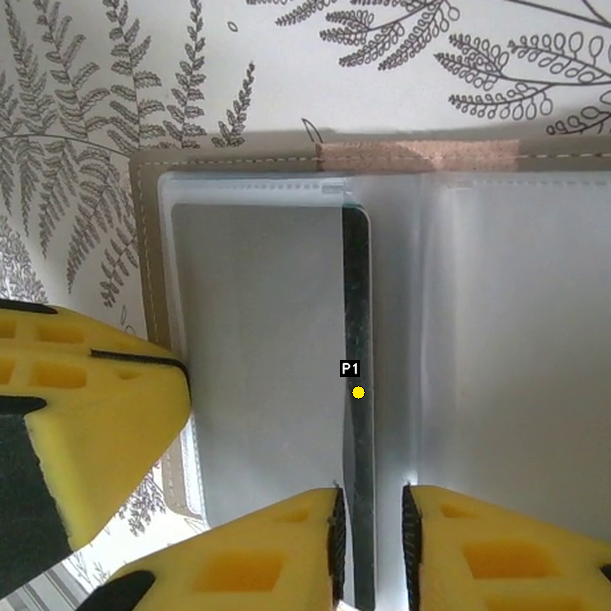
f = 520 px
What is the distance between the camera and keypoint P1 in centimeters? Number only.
10.5

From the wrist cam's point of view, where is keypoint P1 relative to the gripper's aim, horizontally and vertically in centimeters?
left 0.3, up 1.3

